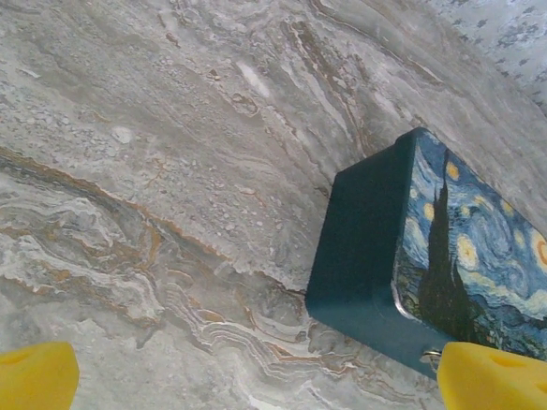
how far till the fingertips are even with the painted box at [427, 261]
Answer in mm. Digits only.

108

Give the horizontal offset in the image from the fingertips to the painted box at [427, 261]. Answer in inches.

right 3.8

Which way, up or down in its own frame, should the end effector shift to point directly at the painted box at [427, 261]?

down

